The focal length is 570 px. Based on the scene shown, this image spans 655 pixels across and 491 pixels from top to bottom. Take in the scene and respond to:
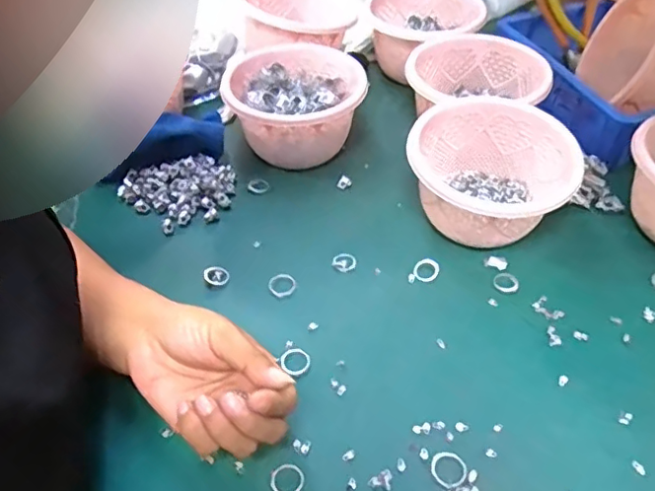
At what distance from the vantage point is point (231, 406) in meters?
0.352

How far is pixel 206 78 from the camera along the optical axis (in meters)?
0.713

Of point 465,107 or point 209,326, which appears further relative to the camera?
point 465,107

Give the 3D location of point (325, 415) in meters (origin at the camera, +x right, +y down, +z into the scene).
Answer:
(-0.002, 0.128, 0.429)

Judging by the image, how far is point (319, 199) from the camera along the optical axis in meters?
0.601

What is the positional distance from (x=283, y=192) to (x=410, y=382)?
0.839ft

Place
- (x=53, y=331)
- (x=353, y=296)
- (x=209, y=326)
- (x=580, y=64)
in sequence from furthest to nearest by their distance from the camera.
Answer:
(x=580, y=64) → (x=353, y=296) → (x=209, y=326) → (x=53, y=331)

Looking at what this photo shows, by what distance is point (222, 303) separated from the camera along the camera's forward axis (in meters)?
0.503

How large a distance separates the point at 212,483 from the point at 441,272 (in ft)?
0.867

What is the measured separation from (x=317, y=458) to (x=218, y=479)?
7.0 centimetres

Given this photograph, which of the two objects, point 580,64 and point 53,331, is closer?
point 53,331

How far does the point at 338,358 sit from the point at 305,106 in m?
0.270

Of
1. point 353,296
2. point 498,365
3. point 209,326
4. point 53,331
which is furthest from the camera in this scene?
point 353,296

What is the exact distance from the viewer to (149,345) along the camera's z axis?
39.2 centimetres

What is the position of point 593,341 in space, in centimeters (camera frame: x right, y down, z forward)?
(21.9, 7.9, 46.8)

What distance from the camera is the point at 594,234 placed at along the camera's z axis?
1.848ft

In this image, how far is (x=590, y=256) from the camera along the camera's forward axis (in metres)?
0.540

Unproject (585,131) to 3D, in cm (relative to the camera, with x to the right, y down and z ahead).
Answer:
(28.0, -12.4, 61.8)

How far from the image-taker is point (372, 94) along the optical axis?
29.52 inches

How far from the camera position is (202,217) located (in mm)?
572

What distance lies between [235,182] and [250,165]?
0.036 meters

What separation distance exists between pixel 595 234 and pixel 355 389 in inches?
11.71
